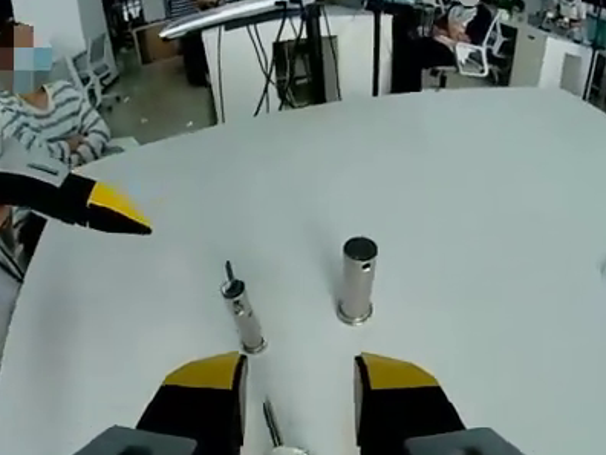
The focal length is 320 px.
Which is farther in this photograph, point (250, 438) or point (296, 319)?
point (296, 319)

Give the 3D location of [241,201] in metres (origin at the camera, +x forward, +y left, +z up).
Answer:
(0.324, 0.063, 0.026)

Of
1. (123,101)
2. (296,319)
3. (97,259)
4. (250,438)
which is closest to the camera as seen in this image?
(250,438)

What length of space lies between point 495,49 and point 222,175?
11.470 ft

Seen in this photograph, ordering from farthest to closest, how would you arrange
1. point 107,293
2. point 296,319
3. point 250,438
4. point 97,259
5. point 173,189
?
point 173,189 → point 97,259 → point 107,293 → point 296,319 → point 250,438

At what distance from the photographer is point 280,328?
21.5 cm

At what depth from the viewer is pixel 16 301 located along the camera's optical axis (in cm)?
23.4

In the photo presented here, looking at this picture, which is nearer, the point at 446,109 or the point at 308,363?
the point at 308,363

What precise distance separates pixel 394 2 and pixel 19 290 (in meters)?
1.776

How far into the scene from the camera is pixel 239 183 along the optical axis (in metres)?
0.348

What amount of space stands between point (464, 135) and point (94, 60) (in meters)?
3.747

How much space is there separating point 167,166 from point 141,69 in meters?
5.086

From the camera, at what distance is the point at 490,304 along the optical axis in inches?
8.34

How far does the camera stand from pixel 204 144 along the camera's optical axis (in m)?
0.427

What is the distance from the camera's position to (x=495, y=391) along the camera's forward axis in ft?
0.531

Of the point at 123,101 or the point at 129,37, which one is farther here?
the point at 129,37

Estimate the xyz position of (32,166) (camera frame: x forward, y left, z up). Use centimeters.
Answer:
(15.7, 17.9, 3.9)

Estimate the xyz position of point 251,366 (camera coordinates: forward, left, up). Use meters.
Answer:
(0.194, 0.032, -0.090)

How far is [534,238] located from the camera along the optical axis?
25.4 cm

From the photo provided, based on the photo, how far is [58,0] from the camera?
2009 mm

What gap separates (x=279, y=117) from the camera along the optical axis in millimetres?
476

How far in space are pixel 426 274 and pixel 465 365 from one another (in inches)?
3.18

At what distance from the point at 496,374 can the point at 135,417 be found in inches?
9.30
